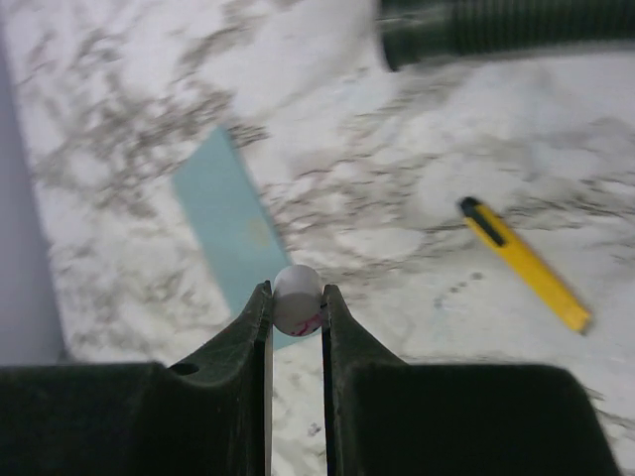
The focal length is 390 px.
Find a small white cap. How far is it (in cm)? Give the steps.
Position in the image: (296, 296)
Endpoints: (297, 265), (297, 336)
Size in the image = 336 - 265 = 71 px
Physical size ~ 2.7 cm
Depth = focal length * physical size / size in the image = 390 * 2.7 / 71 = 14.8 cm
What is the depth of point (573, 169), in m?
0.221
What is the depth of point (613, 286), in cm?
22.2
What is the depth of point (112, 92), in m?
0.470
